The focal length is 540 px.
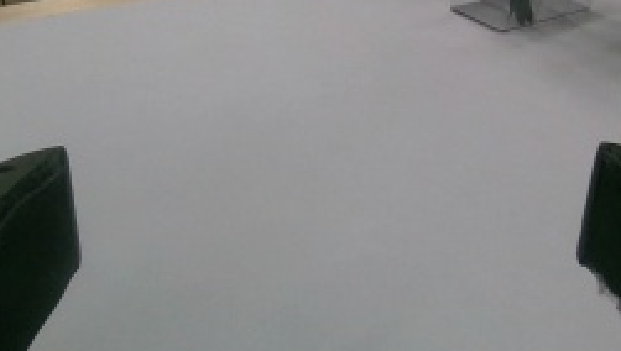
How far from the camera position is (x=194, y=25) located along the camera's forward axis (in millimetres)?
405

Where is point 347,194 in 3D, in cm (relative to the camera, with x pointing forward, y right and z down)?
(26.4, 1.7, 0.9)

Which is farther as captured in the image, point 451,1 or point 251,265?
point 451,1

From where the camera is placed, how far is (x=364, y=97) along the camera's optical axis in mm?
340

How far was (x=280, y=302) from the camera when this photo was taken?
0.211 meters

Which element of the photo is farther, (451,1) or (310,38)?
(451,1)

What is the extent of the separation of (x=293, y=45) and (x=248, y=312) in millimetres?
236

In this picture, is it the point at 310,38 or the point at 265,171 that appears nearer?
the point at 265,171

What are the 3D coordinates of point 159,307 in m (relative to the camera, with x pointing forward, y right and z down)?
(0.204, -0.057, 0.050)

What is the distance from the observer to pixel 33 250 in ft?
0.231

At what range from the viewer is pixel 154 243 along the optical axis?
228 mm

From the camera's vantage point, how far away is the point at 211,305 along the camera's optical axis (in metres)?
0.207

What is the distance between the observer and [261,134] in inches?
11.74

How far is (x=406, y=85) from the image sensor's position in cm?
35.6

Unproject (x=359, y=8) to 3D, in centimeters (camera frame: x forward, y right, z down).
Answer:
(45.8, 4.2, -14.5)

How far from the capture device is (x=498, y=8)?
1.429ft

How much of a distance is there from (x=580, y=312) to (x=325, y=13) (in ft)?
1.002

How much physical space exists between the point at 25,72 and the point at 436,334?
288 millimetres

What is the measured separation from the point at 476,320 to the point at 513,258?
0.136ft

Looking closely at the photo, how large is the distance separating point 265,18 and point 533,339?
0.311 m

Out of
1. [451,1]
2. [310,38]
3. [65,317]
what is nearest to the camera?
[65,317]

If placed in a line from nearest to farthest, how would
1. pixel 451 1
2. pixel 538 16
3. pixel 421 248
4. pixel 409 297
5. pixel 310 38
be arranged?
1. pixel 409 297
2. pixel 421 248
3. pixel 310 38
4. pixel 538 16
5. pixel 451 1

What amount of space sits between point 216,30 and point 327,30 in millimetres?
87
